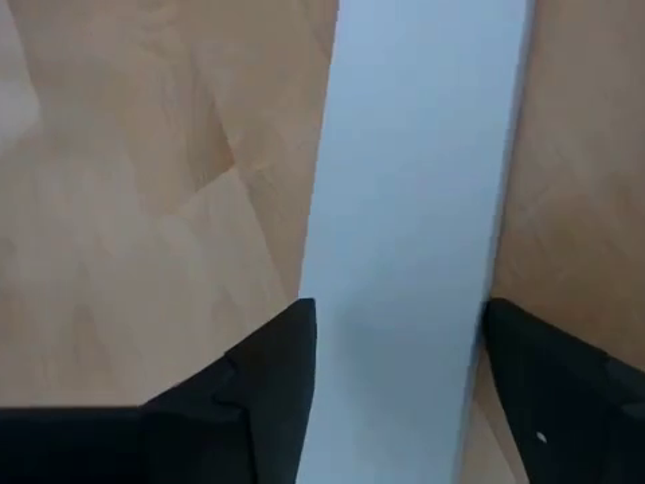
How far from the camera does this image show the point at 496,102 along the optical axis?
0.099m

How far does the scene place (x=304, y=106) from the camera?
12.5cm

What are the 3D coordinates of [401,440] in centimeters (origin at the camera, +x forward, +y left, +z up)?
(11.0, -2.0, -5.1)

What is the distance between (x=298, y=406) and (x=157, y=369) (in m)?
0.088

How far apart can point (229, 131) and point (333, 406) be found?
0.088 metres

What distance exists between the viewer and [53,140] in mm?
182

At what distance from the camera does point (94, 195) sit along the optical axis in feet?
0.560

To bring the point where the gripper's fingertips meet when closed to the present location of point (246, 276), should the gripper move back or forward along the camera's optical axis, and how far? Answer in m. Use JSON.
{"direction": "forward", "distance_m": 0.029}

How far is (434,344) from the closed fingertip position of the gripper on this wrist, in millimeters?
11

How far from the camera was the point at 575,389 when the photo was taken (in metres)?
0.063

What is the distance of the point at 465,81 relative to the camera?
102mm

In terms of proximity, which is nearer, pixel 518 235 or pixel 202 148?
pixel 518 235

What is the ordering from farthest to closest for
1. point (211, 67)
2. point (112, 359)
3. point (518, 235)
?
point (112, 359)
point (211, 67)
point (518, 235)

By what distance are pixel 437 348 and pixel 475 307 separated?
0.014 meters

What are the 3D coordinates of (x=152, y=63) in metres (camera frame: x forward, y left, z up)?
(0.154, 0.058, 0.061)

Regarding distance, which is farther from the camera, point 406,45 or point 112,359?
point 112,359

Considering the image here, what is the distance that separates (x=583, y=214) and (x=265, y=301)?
0.089 metres

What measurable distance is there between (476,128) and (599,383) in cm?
6.4

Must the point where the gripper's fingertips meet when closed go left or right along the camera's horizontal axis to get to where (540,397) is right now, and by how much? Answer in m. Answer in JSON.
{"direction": "right", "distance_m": 0.019}

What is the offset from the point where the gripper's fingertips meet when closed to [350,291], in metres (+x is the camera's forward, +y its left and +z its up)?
(0.009, 0.012, 0.006)

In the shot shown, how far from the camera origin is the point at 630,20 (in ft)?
0.283

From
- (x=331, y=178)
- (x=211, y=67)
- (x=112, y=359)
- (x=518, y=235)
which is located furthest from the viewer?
(x=112, y=359)

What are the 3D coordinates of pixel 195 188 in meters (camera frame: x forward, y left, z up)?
(0.146, 0.041, 0.017)

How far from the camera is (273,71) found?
130mm

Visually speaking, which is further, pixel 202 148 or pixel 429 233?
pixel 202 148

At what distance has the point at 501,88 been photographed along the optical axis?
0.099 metres

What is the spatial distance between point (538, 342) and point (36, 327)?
0.649ft
